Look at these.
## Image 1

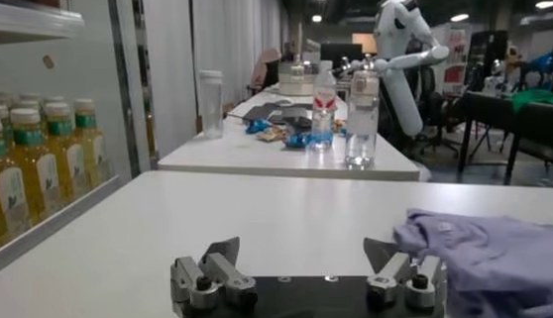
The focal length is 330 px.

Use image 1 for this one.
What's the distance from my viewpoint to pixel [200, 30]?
~313.5cm.
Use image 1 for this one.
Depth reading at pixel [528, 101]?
~220.9cm.
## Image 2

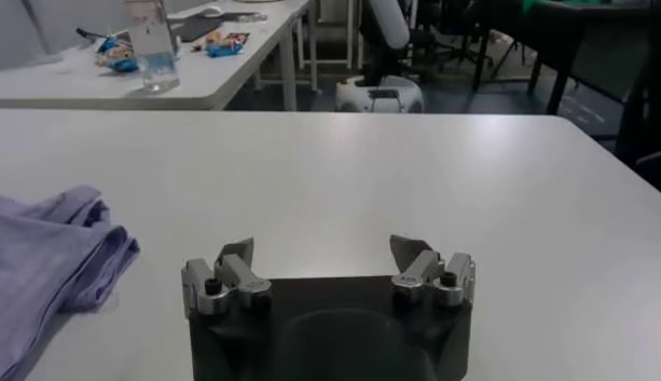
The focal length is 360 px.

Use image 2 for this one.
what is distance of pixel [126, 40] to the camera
~99.3cm.
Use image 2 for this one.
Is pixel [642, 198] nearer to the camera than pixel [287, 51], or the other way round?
Pixel [642, 198].
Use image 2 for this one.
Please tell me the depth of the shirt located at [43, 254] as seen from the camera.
~29.1cm.
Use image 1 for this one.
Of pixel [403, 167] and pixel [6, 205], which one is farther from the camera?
Pixel [403, 167].
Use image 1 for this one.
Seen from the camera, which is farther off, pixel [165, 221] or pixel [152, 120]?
Pixel [152, 120].
